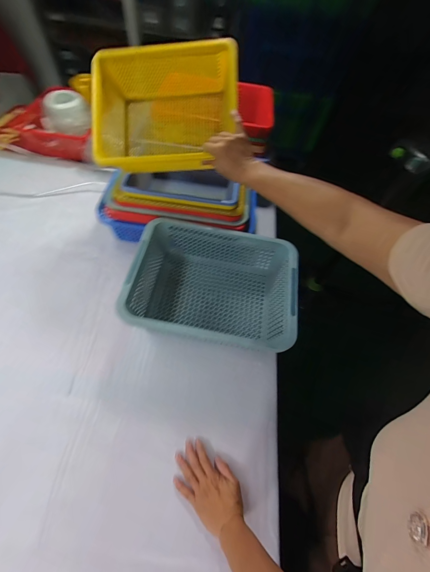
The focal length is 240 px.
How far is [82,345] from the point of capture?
0.588 metres

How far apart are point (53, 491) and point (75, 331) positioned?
12.38 inches

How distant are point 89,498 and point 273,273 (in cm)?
64.0

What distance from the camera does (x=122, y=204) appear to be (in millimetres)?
646

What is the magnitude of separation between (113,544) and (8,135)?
1.387m

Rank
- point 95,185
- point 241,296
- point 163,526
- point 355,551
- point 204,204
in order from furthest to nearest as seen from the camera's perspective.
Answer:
point 95,185 → point 241,296 → point 204,204 → point 163,526 → point 355,551

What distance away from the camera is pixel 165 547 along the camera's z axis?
43.5 cm

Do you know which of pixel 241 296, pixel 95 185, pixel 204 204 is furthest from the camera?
pixel 95 185

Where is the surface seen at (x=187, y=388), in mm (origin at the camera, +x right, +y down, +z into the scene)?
(-64, 241, 573)

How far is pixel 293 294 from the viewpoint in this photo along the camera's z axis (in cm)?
56.8

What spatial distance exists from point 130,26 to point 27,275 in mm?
974

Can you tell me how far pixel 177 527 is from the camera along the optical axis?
0.449 meters

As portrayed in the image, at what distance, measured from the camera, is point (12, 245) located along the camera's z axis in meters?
0.691

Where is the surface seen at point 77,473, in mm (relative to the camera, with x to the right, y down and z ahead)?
(-272, 371, 480)

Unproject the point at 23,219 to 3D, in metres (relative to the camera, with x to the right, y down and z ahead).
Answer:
(-0.588, -0.206, 0.746)

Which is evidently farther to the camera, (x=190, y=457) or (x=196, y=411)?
(x=196, y=411)

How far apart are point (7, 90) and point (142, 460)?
2.429 m

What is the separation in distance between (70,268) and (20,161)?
559mm

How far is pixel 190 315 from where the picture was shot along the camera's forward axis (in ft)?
2.102

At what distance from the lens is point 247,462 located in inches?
19.93

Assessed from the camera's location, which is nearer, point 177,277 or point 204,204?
point 204,204

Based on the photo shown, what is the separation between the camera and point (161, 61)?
0.565 meters
